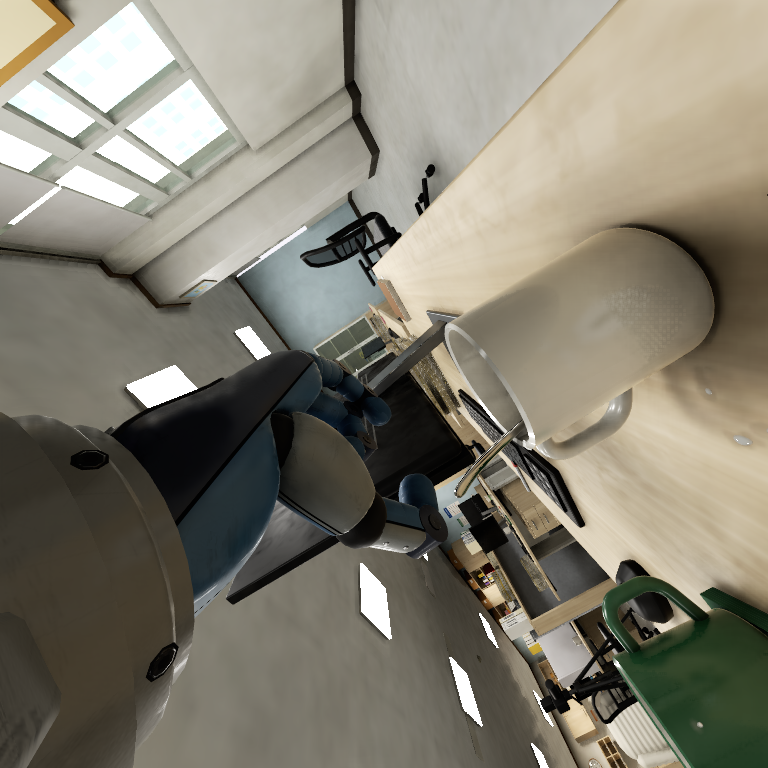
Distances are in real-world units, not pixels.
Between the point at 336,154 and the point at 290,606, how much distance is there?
140.24 inches

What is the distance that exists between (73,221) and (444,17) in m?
2.279

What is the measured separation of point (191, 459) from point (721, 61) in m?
0.177

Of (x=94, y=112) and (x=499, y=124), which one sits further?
(x=94, y=112)

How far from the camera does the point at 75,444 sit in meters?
0.043

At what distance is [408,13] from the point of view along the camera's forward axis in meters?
1.231

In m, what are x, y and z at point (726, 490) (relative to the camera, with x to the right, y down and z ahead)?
(0.206, 0.064, 0.172)

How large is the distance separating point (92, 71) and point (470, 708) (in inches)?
312.35

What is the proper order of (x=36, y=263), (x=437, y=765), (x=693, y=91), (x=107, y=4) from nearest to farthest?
(x=693, y=91), (x=107, y=4), (x=36, y=263), (x=437, y=765)

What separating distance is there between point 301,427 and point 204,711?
2072mm

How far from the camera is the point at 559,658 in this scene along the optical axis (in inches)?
150.53

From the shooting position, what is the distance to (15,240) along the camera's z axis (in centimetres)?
163.6

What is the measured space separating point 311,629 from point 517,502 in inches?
84.86

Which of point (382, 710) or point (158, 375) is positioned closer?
point (158, 375)

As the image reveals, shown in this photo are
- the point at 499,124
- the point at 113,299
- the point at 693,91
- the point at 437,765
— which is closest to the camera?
the point at 693,91

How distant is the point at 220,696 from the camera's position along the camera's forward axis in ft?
4.542

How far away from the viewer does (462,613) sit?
588.0cm

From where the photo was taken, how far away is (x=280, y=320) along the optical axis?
522.6 centimetres

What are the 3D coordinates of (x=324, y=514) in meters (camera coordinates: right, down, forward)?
(-0.017, 0.037, 0.081)

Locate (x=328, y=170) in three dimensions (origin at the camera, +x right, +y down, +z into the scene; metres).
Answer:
(-0.472, -1.816, 2.432)

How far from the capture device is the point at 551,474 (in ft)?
1.481

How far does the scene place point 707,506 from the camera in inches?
7.65

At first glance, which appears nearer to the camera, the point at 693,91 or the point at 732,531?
the point at 693,91
